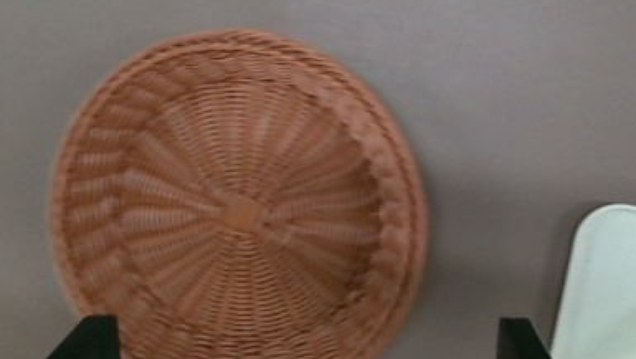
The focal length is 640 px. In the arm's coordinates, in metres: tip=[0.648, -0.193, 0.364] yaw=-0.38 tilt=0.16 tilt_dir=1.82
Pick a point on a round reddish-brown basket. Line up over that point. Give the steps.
Round reddish-brown basket: at (242, 207)
Going straight down, the gripper lands at: (384, 174)
Offset right in the picture ≈ -0.118 m
Offset up in the picture ≈ -0.030 m
Picture right, in the arm's axes = (cos(yaw), sin(yaw)) = (cos(-0.38), sin(-0.38)) = (0.929, -0.371)
Picture up, in the arm's axes = (-sin(yaw), cos(yaw)) = (0.371, 0.929)
Move = offset right · picture right + offset up · picture up = -0.118 · (0.929, -0.371) + (-0.030) · (0.371, 0.929) = (-0.121, 0.016) m
Goal = tip + move = (0.648, -0.193) + (-0.121, 0.016) = (0.527, -0.177) m
Distance to move = √((-0.121)² + 0.016²) = 0.122 m
Already lined up (within 0.02 m)? 0.122 ≥ 0.02, so no
